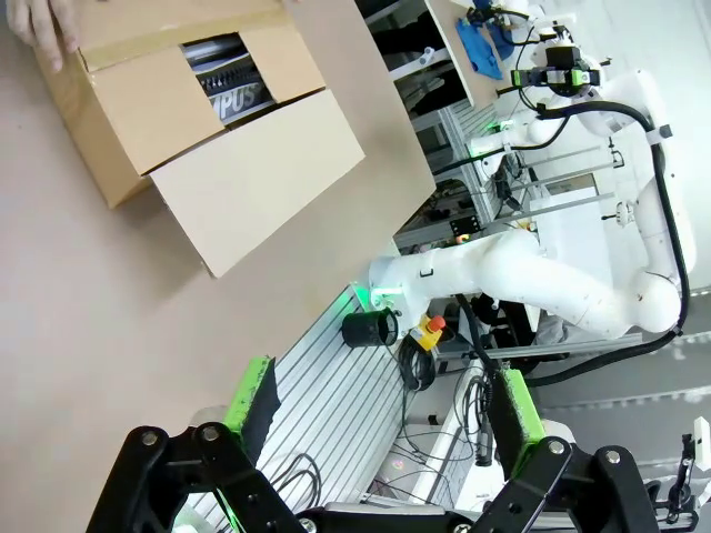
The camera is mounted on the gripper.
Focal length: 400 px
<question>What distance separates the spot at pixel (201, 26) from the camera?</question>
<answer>394 mm</answer>
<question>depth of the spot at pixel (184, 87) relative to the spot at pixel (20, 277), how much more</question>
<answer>69 mm</answer>
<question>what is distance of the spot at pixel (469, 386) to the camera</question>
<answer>1128 mm</answer>
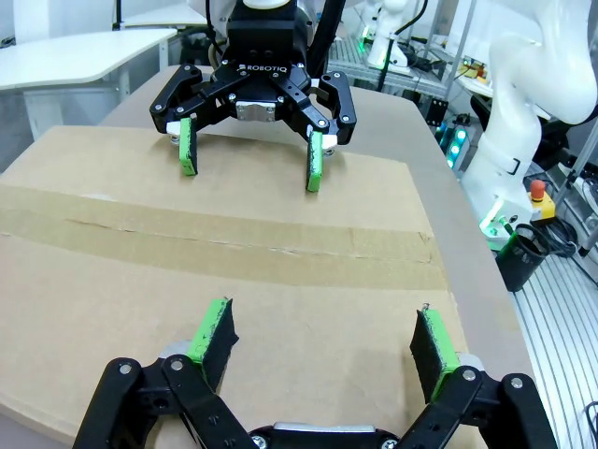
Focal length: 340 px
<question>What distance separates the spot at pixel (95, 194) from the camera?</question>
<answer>202 mm</answer>
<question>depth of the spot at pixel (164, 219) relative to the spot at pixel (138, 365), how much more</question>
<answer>107 mm</answer>
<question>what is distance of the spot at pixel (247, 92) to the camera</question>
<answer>248 mm</answer>
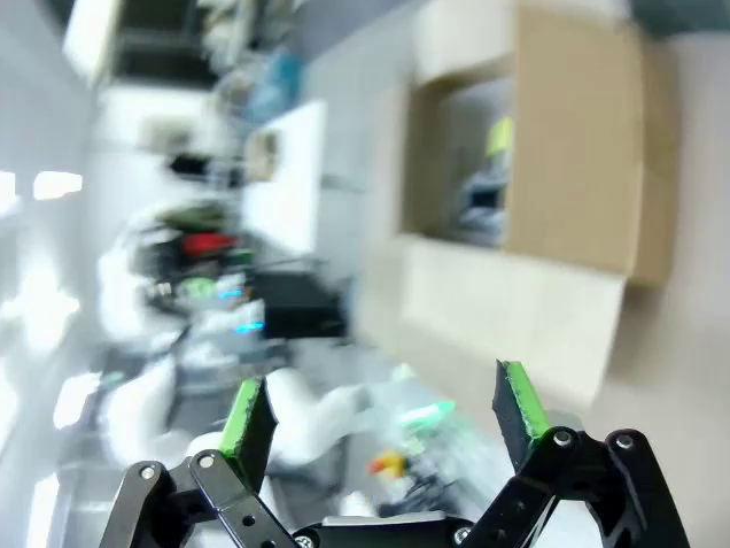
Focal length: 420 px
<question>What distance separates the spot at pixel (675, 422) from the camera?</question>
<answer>338 mm</answer>
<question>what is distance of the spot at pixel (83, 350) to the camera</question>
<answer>4004 mm</answer>
